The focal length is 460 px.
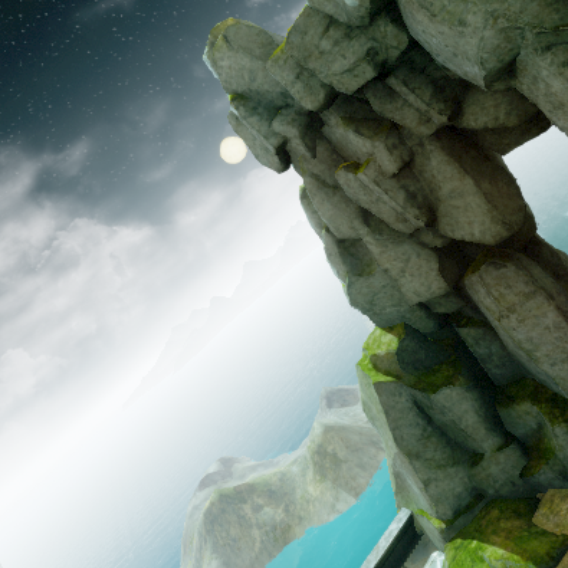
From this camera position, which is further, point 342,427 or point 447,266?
point 342,427

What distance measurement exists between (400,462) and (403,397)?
2.52 m

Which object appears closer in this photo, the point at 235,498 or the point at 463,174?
the point at 463,174

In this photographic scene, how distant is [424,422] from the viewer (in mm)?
18354

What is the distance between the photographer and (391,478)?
2092 centimetres

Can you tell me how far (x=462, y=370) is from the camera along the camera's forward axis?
18.2 metres

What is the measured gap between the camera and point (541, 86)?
9.85 meters

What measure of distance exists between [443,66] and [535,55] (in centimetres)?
284

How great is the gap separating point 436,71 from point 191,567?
201ft

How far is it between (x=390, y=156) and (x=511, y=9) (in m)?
6.25

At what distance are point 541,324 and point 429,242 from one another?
4.20m

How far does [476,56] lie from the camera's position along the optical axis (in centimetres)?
960

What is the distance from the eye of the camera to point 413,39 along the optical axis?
11.5 meters

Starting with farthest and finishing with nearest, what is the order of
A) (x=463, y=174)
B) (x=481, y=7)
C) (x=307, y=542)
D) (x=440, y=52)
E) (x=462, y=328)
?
1. (x=307, y=542)
2. (x=462, y=328)
3. (x=463, y=174)
4. (x=440, y=52)
5. (x=481, y=7)

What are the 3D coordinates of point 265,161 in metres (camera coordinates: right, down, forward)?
(-0.80, -5.10, 18.51)

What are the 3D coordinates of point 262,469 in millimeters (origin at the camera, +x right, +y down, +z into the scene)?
(-3439, 25869, 68441)

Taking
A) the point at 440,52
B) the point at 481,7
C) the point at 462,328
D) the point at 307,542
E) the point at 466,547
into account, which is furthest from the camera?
the point at 307,542

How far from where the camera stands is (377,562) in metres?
18.9

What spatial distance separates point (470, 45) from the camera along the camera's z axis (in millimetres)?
9504

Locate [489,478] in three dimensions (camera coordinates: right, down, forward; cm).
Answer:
(704, 662, 1779)

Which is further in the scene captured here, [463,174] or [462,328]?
[462,328]

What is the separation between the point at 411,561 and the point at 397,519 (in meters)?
1.43

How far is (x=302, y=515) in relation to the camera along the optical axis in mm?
50407
